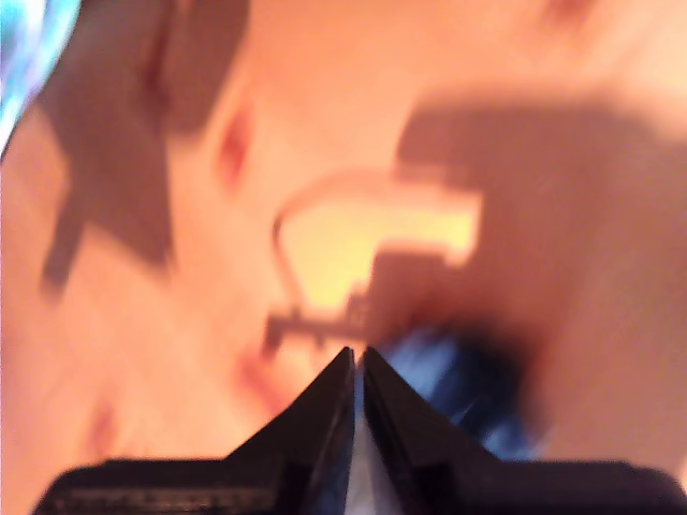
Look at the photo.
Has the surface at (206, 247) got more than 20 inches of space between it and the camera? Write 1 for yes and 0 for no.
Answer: 0
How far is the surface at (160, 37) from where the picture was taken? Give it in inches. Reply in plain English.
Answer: Approximately 9.6 inches.
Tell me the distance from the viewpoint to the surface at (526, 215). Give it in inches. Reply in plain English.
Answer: I'd estimate 7.2 inches.
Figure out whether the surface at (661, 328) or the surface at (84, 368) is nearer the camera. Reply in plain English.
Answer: I'd say the surface at (661, 328).
